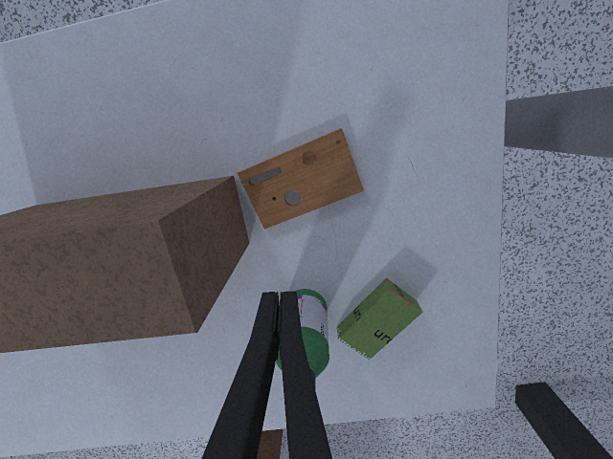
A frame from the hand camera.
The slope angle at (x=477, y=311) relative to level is 0 degrees.
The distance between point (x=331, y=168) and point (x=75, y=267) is 0.242 meters.
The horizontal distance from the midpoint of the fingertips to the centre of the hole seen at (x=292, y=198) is 0.014 meters.
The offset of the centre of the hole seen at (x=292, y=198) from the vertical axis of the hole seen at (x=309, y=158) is 0.049 meters.
